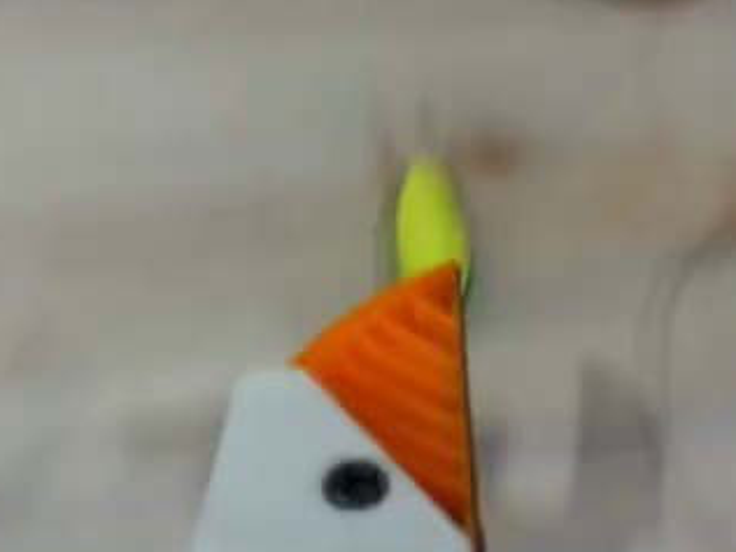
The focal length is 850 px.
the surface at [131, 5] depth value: 470 millimeters
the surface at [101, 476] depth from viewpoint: 395 millimeters
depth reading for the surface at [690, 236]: 447 millimeters
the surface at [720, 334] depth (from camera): 433 millimeters
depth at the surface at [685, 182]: 457 millimeters
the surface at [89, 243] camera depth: 427 millimeters
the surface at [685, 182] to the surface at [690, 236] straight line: 32 millimeters
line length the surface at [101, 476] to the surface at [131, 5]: 244 millimeters
